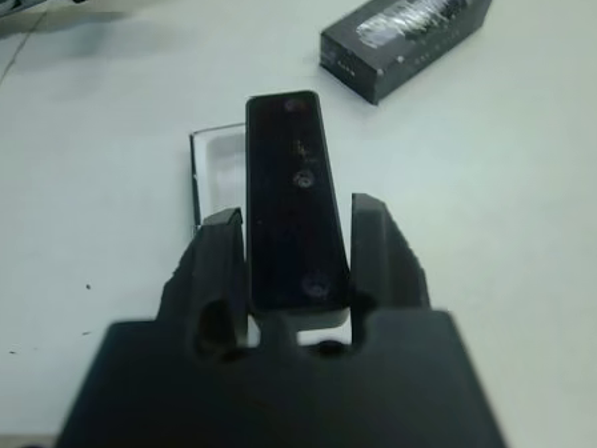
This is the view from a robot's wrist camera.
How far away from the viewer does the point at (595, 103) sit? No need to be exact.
26 cm.
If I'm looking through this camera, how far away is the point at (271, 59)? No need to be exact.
28 cm.
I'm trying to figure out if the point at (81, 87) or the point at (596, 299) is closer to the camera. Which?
The point at (596, 299).
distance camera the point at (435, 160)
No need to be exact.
24 cm.
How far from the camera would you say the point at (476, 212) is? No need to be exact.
22 cm.
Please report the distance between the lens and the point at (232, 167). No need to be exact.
22 cm.
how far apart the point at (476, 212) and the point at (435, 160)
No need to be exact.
4 cm.
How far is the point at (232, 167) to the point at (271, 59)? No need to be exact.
11 cm.
